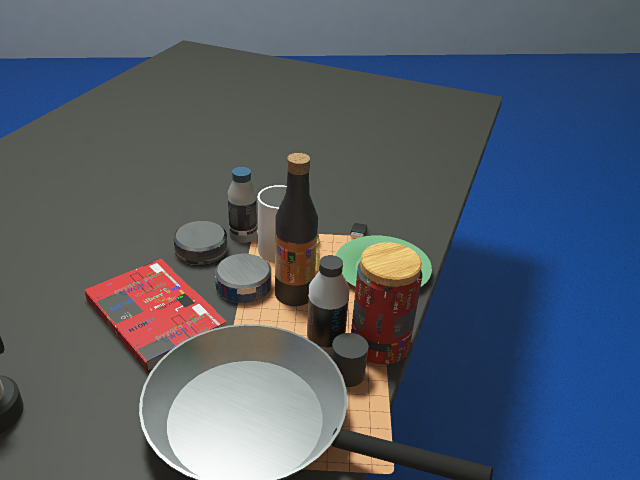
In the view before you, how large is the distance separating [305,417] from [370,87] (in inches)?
43.37

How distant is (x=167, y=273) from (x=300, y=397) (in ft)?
0.99

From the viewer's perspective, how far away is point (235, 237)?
1064mm

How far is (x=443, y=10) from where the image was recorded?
12.626ft

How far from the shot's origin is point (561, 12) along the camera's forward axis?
3.98m

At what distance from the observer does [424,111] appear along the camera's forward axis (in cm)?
155.7

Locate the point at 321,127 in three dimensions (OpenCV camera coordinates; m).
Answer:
(0.003, -0.258, 1.453)

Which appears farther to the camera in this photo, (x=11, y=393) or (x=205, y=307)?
(x=205, y=307)

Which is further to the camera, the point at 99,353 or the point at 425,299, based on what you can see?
the point at 425,299

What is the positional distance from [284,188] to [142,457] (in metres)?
0.47

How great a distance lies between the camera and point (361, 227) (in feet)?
3.62

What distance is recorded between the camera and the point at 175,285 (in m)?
0.94

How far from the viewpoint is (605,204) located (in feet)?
8.46

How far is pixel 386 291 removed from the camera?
774 mm

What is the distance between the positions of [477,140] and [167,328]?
0.88 meters

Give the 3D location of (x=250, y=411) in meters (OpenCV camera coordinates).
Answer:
(-0.085, 0.209, 0.772)

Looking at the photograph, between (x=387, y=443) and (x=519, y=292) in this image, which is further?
(x=519, y=292)
